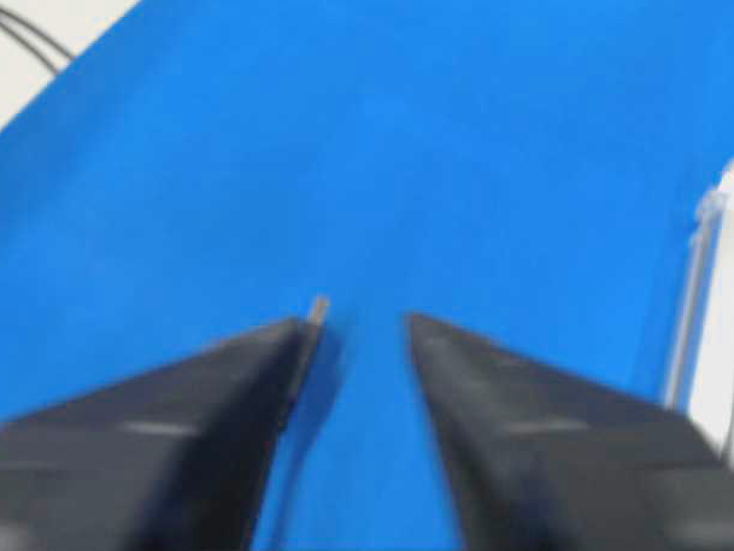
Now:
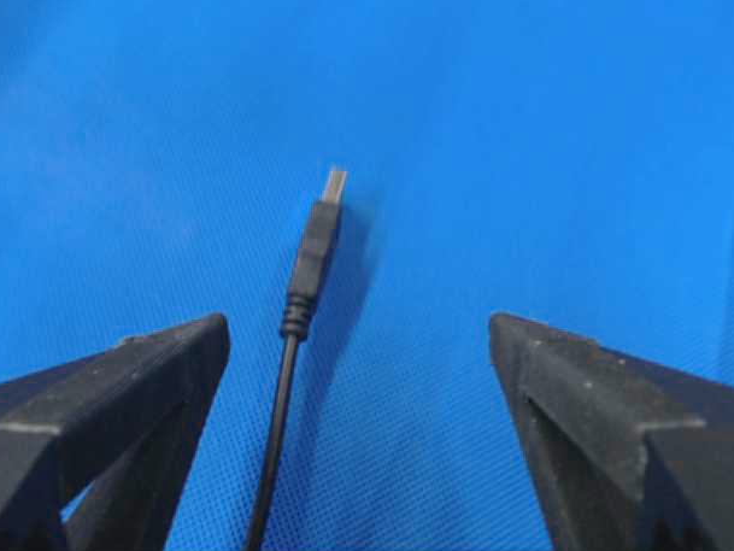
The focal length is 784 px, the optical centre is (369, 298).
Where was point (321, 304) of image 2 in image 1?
[299, 403]
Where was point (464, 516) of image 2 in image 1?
out of view
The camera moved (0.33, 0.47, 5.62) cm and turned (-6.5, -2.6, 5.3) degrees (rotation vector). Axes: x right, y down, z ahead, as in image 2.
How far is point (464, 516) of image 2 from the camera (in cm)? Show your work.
In image 1: out of view, so can't triangulate
Depth by eye ≈ 17.5 cm
